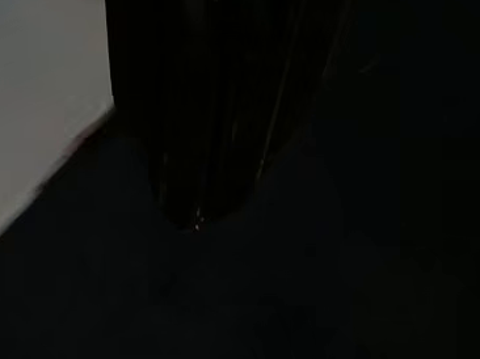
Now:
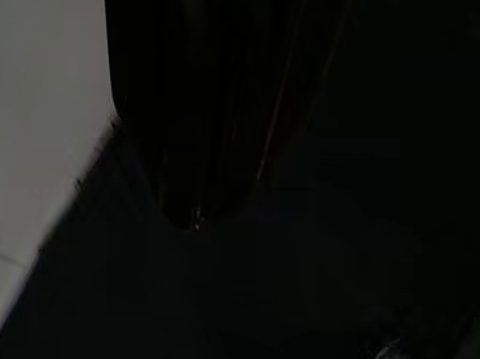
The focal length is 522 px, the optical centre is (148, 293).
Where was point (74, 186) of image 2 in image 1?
[34, 191]
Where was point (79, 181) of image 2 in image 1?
[39, 186]
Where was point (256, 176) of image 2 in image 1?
on the gripper
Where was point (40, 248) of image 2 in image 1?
out of view
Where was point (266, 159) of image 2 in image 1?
on the gripper
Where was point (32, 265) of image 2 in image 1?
out of view
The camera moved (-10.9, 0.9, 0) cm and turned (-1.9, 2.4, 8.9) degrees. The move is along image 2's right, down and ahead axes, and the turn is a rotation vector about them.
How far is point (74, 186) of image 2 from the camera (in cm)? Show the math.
In image 1: (34, 191)
Lens distortion: small
Corrected for the turn = (34, 191) rotated by (1.9, -2.4, -8.9) degrees = (-6, 193)
Parallax in x = -6 - 74 = -80 px
Pixels from centre = -6 - 148 = -154 px
Depth = (focal length * move right - pixels from centre * move ahead) / parallax = (522 * (-10.9) - (-154) * 0) / (-80) = (-5689.8 - 0) / (-80) = -5689.8 / (-80) = 71.1 cm
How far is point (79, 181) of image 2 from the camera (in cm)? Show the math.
In image 1: (39, 186)
Lens distortion: small
Corrected for the turn = (39, 186) rotated by (1.9, -2.4, -8.9) degrees = (-2, 187)
Parallax in x = -2 - 79 = -81 px
Pixels from centre = -2 - 148 = -150 px
Depth = (focal length * move right - pixels from centre * move ahead) / parallax = (522 * (-10.9) - (-150) * 0) / (-81) = (-5689.8 - 0) / (-81) = -5689.8 / (-81) = 70.2 cm
